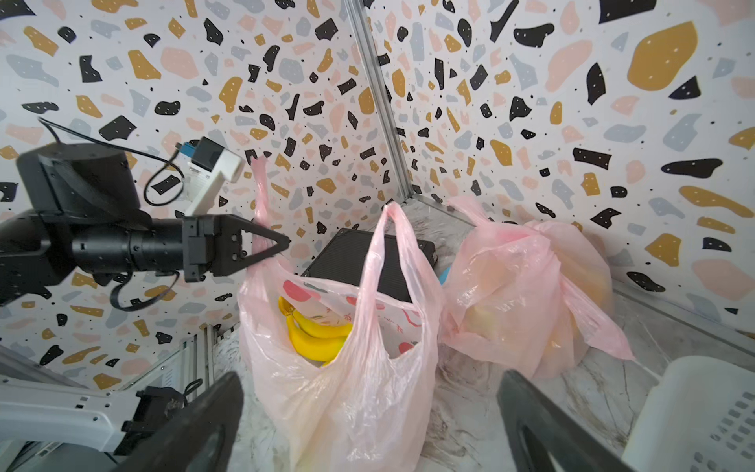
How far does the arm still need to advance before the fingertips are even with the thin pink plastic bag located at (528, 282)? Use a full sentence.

Moving straight along its axis, the tool tip reaches the level of the thin pink plastic bag located at (528, 282) after 0.223 m.

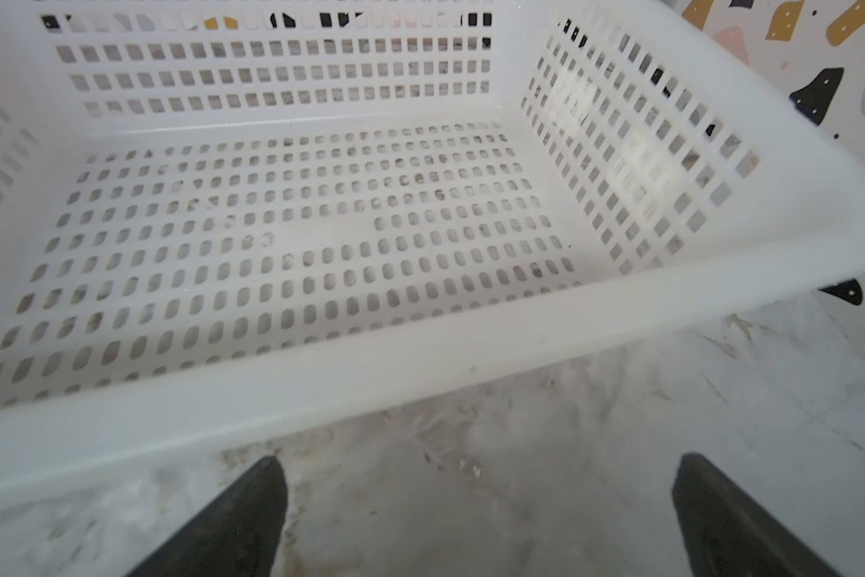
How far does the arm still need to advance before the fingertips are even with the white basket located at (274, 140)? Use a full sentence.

Moving straight along its axis, the tool tip reaches the level of the white basket located at (274, 140) after 0.192 m.

